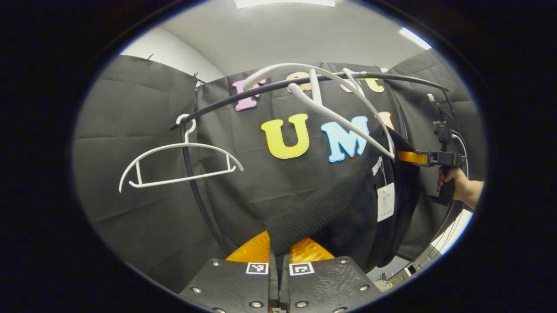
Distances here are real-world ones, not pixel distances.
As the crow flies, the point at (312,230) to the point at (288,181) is 0.717 m.
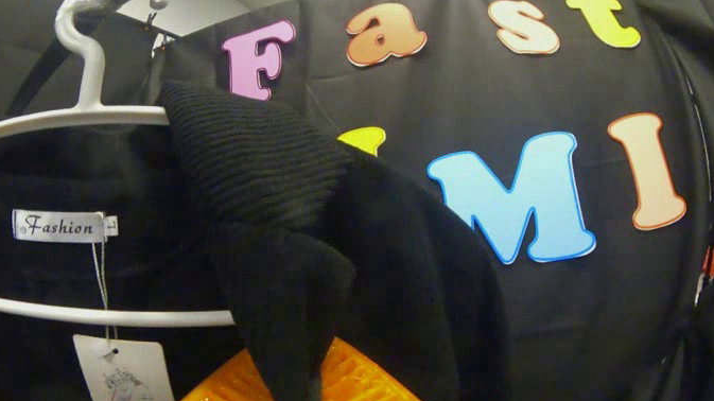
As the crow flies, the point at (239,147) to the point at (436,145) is 0.676 m.
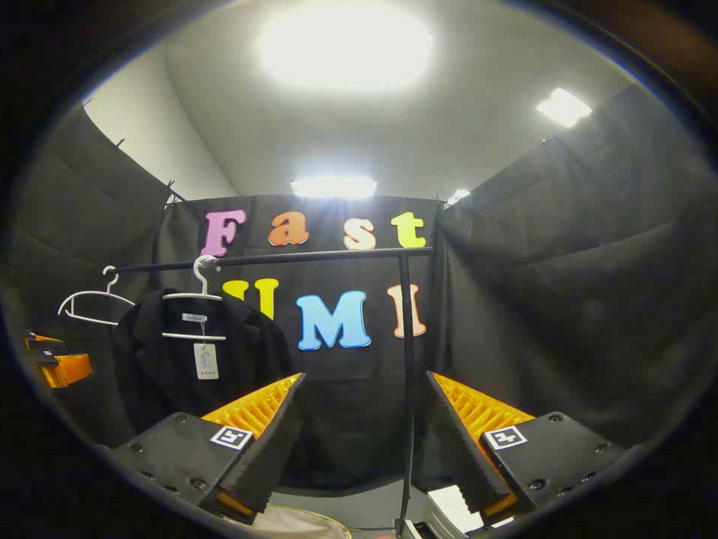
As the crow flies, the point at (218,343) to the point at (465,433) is 0.507 m.
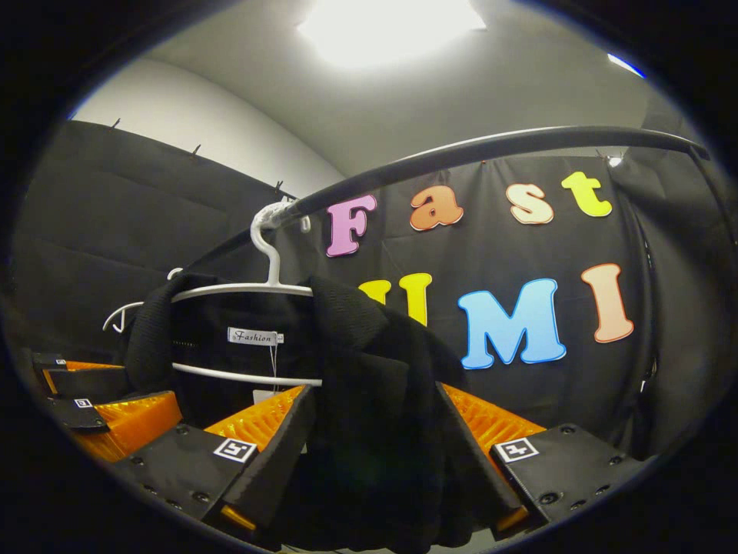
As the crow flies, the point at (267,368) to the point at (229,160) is 1.995 m.
